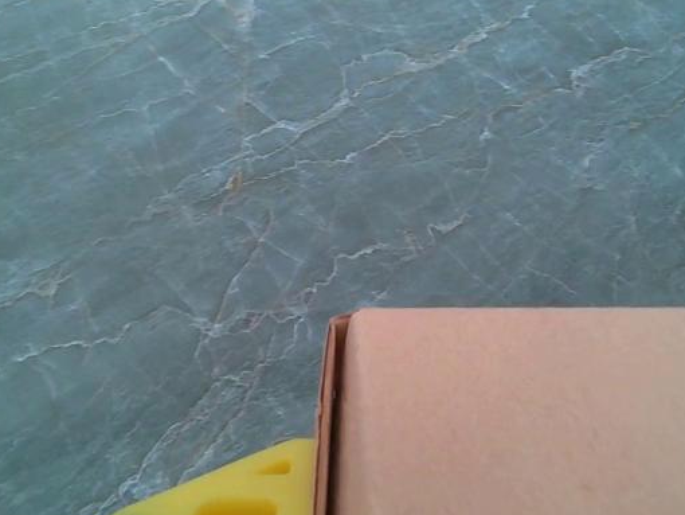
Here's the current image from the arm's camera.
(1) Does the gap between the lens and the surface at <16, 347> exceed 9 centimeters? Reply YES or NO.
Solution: YES
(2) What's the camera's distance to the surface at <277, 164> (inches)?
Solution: 7.4 inches
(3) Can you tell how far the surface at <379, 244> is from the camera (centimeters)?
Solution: 17.9 centimeters
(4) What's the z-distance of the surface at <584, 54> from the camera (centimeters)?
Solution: 22.4 centimeters
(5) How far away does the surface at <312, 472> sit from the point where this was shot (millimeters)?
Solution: 75 millimeters
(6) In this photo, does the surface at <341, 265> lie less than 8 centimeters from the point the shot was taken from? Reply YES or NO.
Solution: NO
